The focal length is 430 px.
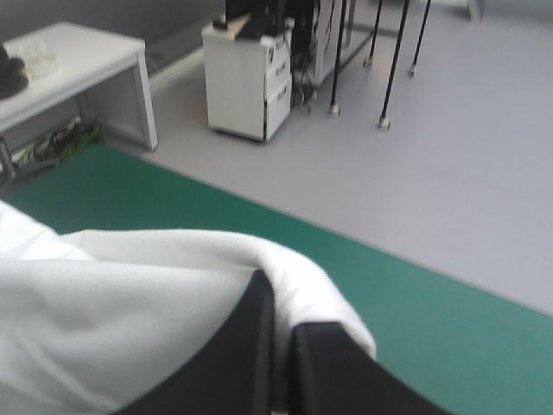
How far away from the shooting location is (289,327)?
0.308 ft

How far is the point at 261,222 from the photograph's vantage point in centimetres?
89.0

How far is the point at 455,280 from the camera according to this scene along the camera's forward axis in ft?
2.60

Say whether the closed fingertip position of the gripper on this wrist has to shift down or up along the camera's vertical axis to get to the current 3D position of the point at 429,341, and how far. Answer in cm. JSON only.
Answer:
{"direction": "down", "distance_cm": 21.4}

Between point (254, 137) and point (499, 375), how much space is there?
204.8 centimetres

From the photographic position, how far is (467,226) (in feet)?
6.64

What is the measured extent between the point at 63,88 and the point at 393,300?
1.65 metres

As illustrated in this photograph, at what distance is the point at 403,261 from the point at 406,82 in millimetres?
2743

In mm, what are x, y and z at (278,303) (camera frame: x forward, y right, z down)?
(101, 1, 27)

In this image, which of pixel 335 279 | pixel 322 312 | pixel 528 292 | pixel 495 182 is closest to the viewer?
pixel 322 312

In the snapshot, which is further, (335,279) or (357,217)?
(357,217)

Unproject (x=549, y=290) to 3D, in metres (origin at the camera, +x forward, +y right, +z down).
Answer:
(1.742, 1.106, 0.415)

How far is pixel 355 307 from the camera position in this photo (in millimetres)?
735

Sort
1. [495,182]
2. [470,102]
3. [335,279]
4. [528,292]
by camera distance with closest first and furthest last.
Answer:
[335,279] → [528,292] → [495,182] → [470,102]

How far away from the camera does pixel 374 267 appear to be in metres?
0.81

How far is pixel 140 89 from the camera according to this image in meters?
2.29

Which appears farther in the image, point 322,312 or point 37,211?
point 37,211

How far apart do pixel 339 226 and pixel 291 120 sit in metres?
1.02

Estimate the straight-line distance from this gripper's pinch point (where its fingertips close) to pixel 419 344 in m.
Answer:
0.64

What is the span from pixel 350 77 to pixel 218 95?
4.234ft

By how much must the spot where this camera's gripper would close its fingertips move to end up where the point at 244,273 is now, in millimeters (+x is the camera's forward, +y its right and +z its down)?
(11, -11, -5)

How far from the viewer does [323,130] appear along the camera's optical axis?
8.876 feet

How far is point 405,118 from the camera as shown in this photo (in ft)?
9.33

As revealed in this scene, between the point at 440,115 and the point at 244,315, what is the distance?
306.5cm

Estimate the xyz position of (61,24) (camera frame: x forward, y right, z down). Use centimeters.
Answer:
(236.4, -117.3, -89.3)

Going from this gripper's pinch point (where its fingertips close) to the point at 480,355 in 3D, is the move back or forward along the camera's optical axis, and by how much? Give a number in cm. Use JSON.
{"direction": "forward", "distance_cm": 55.1}

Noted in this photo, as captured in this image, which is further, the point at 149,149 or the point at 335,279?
the point at 149,149
